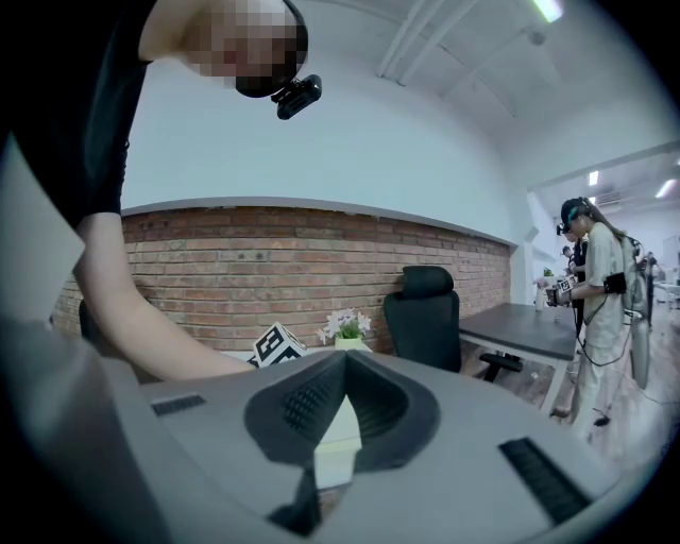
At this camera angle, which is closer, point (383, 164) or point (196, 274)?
point (196, 274)

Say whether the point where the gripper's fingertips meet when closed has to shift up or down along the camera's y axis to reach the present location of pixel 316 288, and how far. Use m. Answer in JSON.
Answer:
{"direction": "down", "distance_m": 0.039}

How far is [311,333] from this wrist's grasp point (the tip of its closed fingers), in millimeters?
702

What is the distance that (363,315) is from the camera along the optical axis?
828 mm

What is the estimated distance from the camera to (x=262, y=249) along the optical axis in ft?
2.280

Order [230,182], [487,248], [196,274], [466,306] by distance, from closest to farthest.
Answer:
[230,182], [196,274], [466,306], [487,248]

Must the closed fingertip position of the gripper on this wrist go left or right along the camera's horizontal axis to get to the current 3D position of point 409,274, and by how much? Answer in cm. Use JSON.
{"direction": "right", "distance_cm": 33.6}

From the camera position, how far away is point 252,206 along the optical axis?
26.84 inches

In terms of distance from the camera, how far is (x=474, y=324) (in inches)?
35.17

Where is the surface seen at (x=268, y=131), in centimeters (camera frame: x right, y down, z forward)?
(-36.9, -66.2, 57.8)

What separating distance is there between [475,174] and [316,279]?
1.599m

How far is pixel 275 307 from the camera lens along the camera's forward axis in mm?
698

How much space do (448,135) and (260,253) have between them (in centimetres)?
171.1

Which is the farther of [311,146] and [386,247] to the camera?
[386,247]

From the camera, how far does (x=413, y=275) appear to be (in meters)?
0.791

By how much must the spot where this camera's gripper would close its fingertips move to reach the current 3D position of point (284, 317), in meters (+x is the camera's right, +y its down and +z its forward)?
(-0.281, 0.171, 0.601)

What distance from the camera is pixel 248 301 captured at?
2.170 feet

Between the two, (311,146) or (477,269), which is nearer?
(311,146)

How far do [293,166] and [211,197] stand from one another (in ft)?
1.215

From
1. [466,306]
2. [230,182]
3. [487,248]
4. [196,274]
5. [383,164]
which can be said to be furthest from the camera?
[487,248]

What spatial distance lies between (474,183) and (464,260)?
0.675m

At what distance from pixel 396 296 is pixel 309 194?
0.642 m

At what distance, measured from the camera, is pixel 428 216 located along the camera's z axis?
2.710ft

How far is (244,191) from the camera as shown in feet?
1.804

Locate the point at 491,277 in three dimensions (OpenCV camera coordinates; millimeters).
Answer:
(1452, 84, 1267)

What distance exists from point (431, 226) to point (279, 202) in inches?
37.73

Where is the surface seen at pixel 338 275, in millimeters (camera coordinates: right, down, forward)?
(-36, 31, 800)
